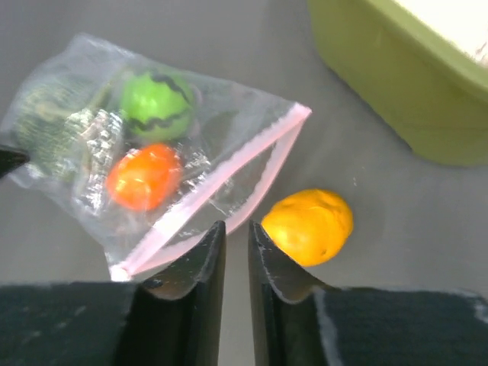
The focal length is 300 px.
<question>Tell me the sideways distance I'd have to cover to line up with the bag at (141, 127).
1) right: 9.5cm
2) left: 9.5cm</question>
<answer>2</answer>
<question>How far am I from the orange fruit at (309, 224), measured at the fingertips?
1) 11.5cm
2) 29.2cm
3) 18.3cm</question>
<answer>1</answer>
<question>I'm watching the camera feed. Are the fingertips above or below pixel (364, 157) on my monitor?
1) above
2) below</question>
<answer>2</answer>
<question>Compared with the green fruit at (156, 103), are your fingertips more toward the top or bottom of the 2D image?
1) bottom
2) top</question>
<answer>1</answer>
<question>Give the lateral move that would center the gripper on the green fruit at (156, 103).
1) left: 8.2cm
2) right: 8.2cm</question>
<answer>1</answer>
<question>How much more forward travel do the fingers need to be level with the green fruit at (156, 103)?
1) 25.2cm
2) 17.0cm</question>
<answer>2</answer>
